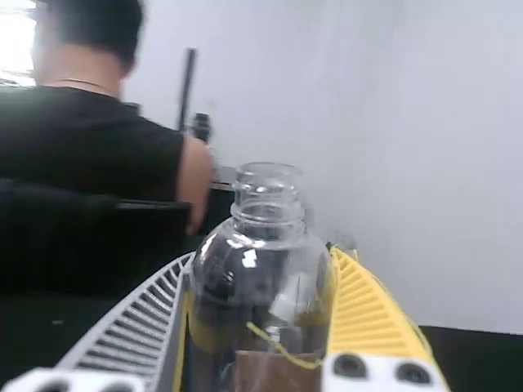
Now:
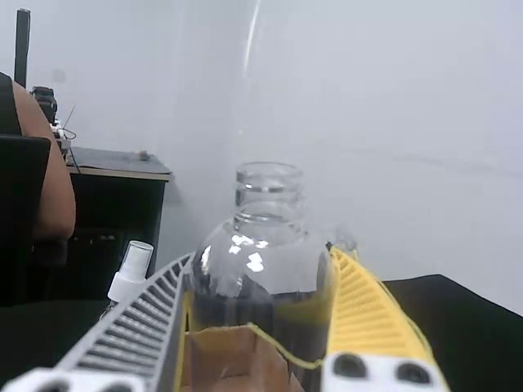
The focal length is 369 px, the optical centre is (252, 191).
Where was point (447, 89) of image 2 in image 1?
out of view
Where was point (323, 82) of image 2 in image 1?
[486, 102]
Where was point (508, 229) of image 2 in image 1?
out of view
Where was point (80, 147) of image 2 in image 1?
[226, 167]
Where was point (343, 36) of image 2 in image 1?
[514, 51]
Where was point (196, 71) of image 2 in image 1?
[336, 95]
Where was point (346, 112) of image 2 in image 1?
[516, 136]
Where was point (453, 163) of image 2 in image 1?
out of view
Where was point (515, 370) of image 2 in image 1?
out of view
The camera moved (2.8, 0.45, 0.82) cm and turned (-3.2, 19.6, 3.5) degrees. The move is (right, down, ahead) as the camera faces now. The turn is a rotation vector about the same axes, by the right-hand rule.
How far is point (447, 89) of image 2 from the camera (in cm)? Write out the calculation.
Same point in image 1: out of view, so can't triangulate
Depth by eye ≈ 77.0 cm
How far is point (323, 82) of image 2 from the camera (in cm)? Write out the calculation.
Same point in image 1: (486, 102)
Lens distortion: small
Without the rotation = (486, 102) rotated by (3.2, -19.6, -3.5) degrees = (332, 84)
Shift in x = 332 − 323 = 9 px, too small to triangulate
Depth by eye ≈ 112.6 cm
